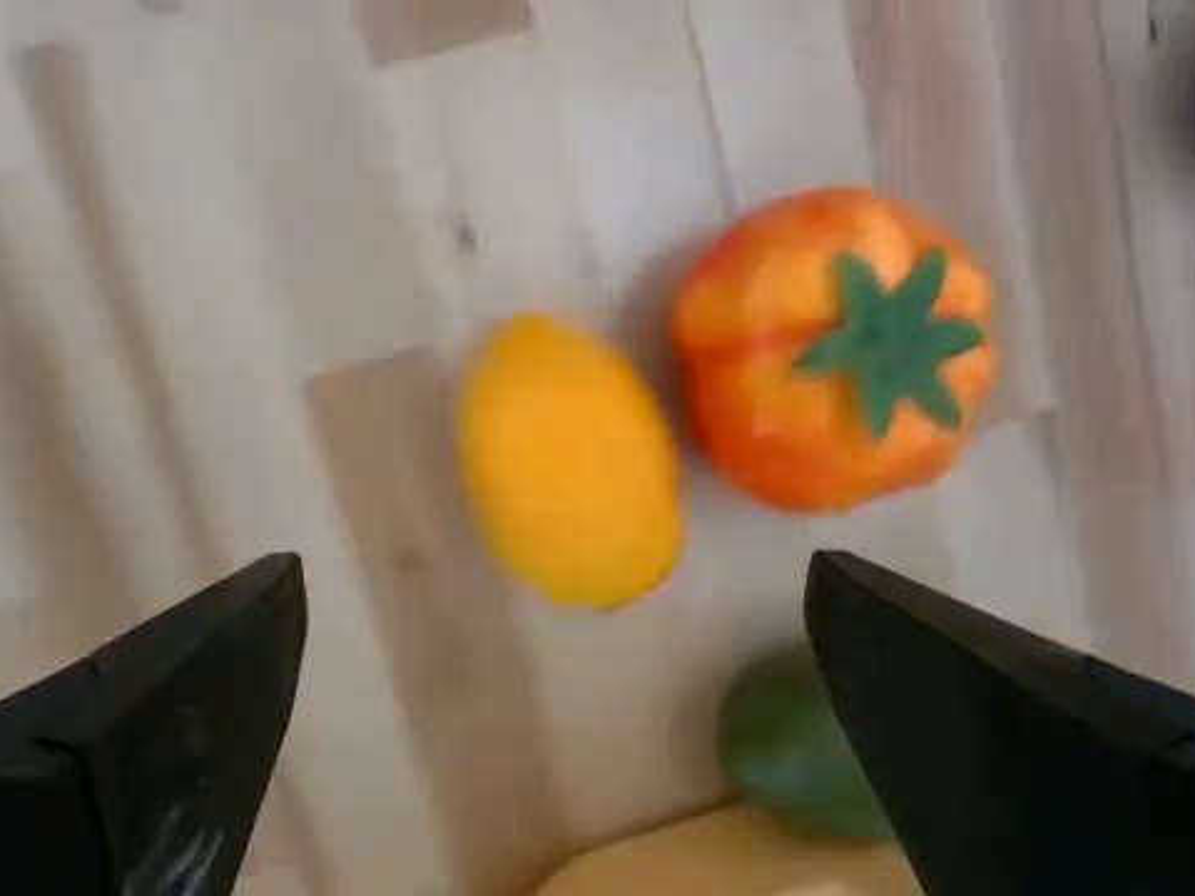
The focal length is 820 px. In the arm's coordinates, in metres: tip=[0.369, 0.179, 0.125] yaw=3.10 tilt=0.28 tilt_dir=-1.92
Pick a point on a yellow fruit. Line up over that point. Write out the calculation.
Yellow fruit: pixel (566, 466)
Where the gripper would land: (500, 499)
Offset right in the picture ≈ 0.015 m
Offset up in the picture ≈ 0.008 m
Picture right, in the arm's axes = (cos(yaw), sin(yaw)) = (cos(3.10), sin(3.10)) = (-0.999, 0.042)
Picture up, in the arm's axes = (-sin(yaw), cos(yaw)) = (-0.042, -0.999)
Move = offset right × picture right + offset up × picture up = 0.015 × (-0.999, 0.042) + 0.008 × (-0.042, -0.999) = (-0.015, -0.007) m
Target = tip + move = (0.369, 0.179) + (-0.015, -0.007) = (0.354, 0.172) m
Distance to move = √((-0.015)² + (-0.007)²) = 0.017 m
Lined up already (within 0.02 m)? 0.017 < 0.02, so yes
